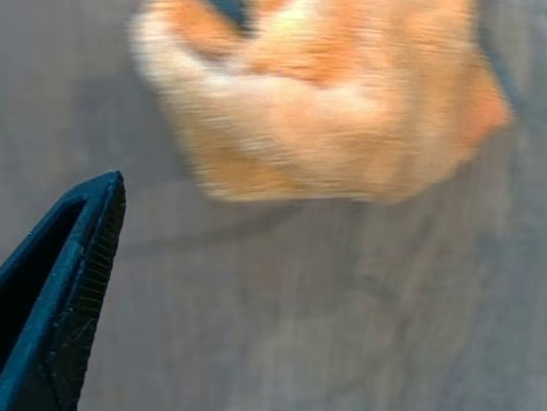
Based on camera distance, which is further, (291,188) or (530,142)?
(530,142)

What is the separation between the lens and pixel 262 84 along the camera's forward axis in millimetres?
216

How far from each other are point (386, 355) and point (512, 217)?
9.0 centimetres

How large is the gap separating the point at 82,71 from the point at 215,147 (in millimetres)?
73

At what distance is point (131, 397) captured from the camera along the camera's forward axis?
315 millimetres

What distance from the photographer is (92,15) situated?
0.253m

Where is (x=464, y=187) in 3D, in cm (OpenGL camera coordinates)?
(8.6, 0.8, -29.5)

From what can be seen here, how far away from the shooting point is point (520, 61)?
0.916ft

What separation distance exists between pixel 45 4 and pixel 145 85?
0.046 metres

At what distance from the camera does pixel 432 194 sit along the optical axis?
295 mm

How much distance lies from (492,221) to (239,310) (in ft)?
0.407

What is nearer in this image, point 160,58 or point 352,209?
point 160,58

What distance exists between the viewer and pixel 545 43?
0.277 m

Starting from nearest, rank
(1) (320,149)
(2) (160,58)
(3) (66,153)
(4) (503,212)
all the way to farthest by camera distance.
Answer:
(1) (320,149)
(2) (160,58)
(3) (66,153)
(4) (503,212)

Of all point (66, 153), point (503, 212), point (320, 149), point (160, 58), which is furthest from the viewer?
point (503, 212)

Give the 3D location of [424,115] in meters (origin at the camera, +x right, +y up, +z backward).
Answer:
(0.050, 0.030, -0.219)

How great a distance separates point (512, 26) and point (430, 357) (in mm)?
160

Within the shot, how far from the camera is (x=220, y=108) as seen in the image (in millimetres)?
214

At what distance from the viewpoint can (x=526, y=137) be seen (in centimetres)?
29.1

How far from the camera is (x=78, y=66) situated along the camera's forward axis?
0.259m

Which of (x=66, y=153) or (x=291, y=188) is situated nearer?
(x=291, y=188)

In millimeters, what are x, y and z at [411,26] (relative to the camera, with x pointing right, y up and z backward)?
(44, 58, -213)

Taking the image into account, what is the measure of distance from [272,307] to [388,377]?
0.238 feet
